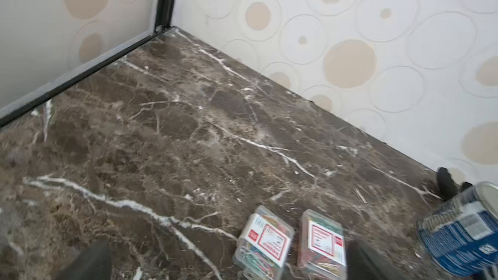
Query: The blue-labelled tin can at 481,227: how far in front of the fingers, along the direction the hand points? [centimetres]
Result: 17 cm
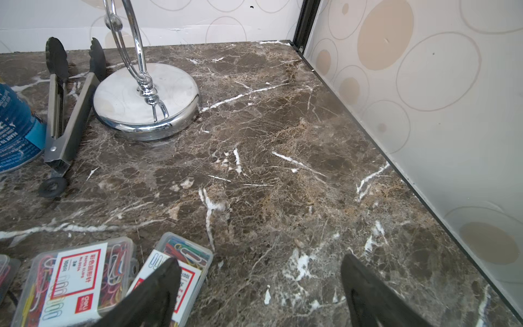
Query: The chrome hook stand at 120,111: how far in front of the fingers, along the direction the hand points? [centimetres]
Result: 18 cm
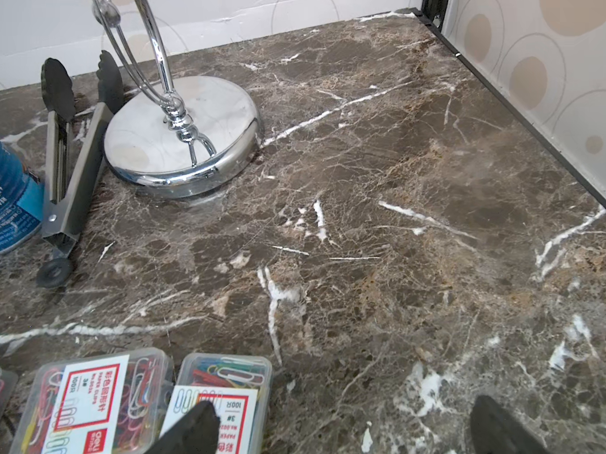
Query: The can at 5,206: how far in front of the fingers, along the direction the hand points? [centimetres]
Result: 15 cm
